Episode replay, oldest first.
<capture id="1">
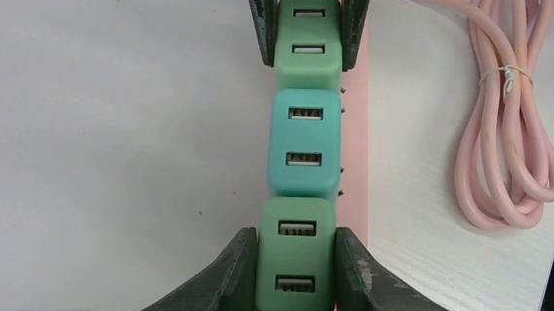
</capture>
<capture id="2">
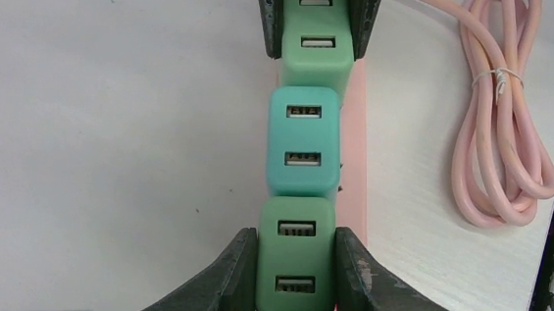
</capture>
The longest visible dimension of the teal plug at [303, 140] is 1.6 inches.
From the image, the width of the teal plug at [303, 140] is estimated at 1.0 inches.
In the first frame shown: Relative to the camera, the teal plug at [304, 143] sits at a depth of 5.8 inches.
